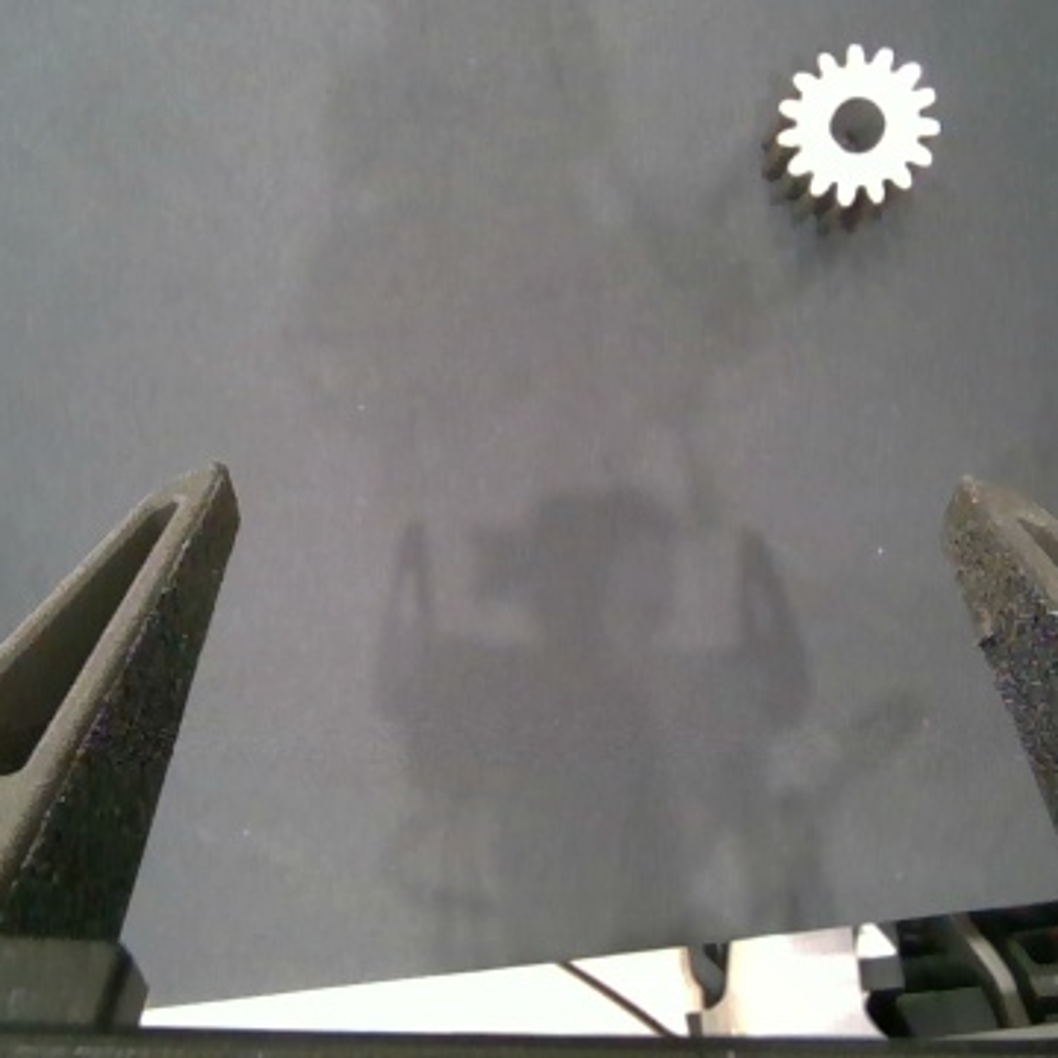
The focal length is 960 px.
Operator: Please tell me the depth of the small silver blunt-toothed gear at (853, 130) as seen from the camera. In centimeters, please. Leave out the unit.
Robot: 26.9
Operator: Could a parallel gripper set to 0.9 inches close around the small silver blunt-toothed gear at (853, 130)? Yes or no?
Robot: No
